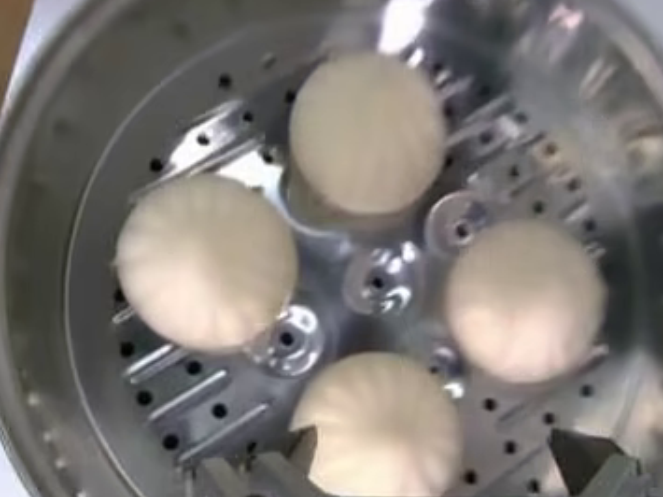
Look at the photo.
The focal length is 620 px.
Query: What does the baozi measure across, in millimetres? A rough figure will do.
Result: 73 millimetres.
Query: Give me the depth of the baozi. [millimetres] A rough figure will do.
Result: 270 millimetres.
Query: Estimate how far from the lens the tray is. [millimetres] A rough figure will do.
Result: 305 millimetres.
